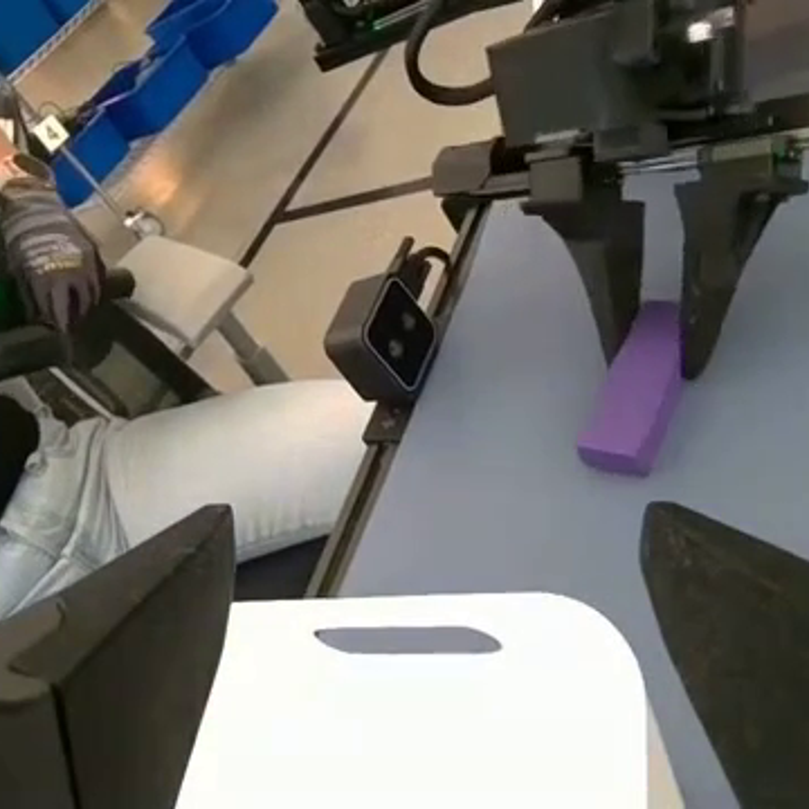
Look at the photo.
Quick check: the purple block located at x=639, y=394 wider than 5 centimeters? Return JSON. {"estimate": false}
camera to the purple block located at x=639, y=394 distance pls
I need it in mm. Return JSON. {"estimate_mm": 275}
